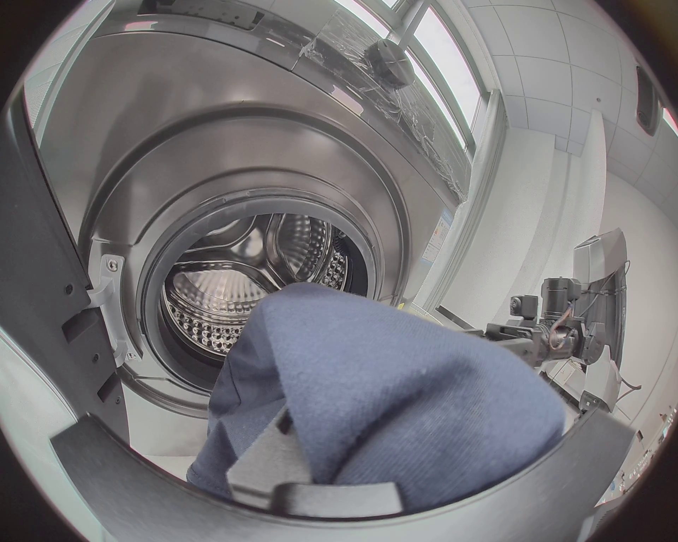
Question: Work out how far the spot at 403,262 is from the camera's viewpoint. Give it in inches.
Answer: 11.9 in

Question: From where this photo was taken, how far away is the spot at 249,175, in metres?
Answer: 0.133 m

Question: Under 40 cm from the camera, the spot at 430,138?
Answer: yes

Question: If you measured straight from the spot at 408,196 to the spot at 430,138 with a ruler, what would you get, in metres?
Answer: 0.087 m

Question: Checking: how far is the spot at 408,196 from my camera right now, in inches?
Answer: 9.1 in

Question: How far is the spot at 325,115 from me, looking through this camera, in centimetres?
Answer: 13.1 cm

